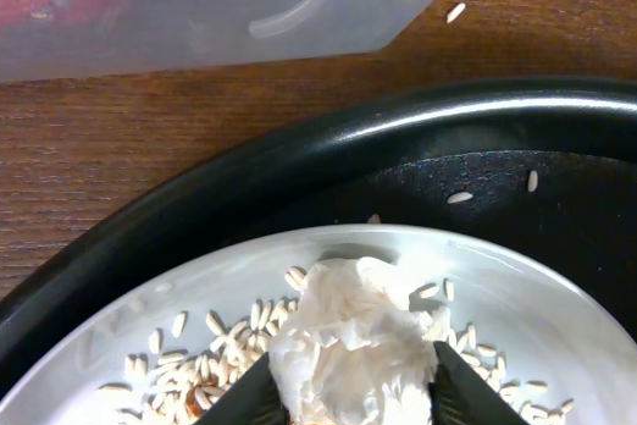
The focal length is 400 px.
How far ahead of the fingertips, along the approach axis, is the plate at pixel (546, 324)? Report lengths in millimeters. about 15 millimeters
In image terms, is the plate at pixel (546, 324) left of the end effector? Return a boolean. false
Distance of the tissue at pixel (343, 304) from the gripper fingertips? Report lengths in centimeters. about 1.7 centimeters
